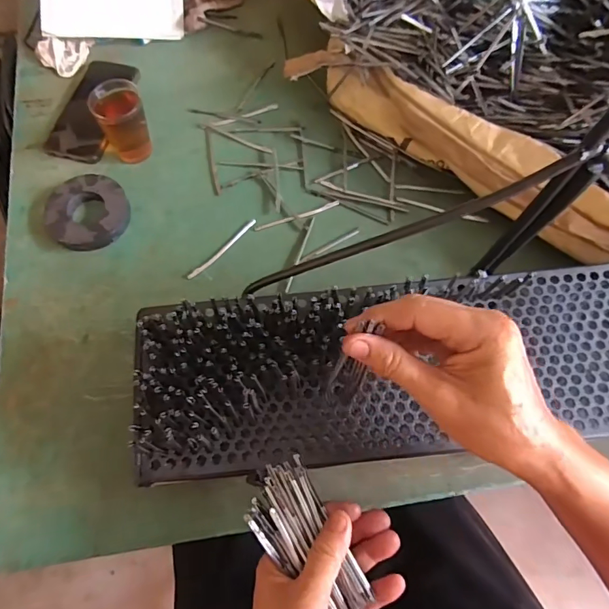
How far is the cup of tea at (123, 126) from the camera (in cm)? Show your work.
Edge pixels: (103, 82), (143, 161)
Actual size across the line of sight ≈ 10.6 cm
Size in pixels = √((143 - 103)² + (161 - 82)²) = 89 px
Focal length ≈ 430 px
Depth = focal length × actual size / size in pixels = 430 × 10.6 / 89 = 51.2 cm
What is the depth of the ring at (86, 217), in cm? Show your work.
Edge pixels: (43, 213), (130, 213)
Actual size across the line of sight ≈ 10.4 cm
Size in pixels = 130 - 43 = 87 px
Depth = focal length × actual size / size in pixels = 430 × 10.4 / 87 = 51.4 cm
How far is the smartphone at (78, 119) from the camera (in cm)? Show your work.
Edge pixels: (112, 62), (68, 159)
Actual size across the line of sight ≈ 14.3 cm
Size in pixels = √((112 - 68)² + (159 - 62)²) = 107 px
Depth = focal length × actual size / size in pixels = 430 × 14.3 / 107 = 57.5 cm
